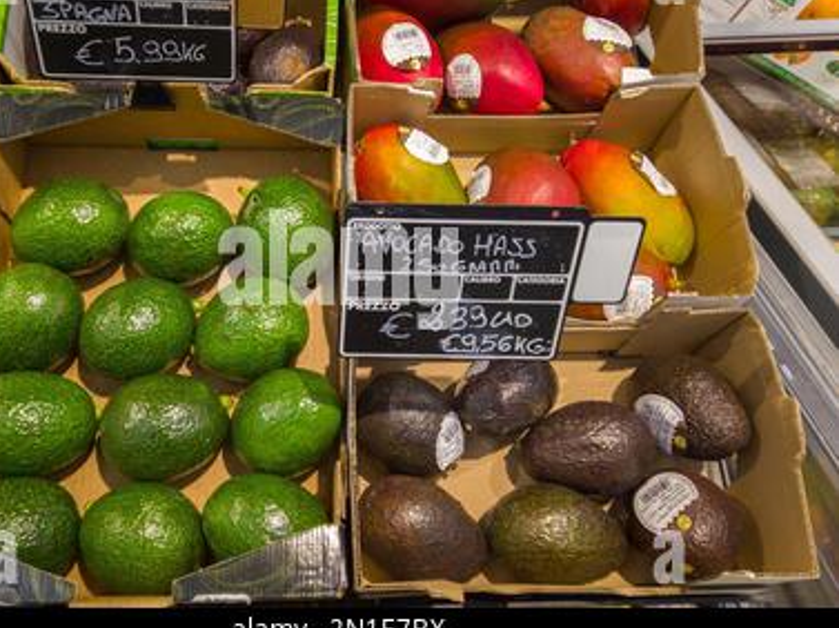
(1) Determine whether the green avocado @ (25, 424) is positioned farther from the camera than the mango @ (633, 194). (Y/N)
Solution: N
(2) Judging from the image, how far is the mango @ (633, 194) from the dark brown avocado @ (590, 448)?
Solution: Close to 0.226 metres.
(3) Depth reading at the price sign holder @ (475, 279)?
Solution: About 0.832 metres from the camera.
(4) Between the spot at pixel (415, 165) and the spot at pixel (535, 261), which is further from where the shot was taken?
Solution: The spot at pixel (415, 165), it's more distant.
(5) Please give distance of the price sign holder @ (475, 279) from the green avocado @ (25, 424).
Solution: I'd say 0.323 metres.
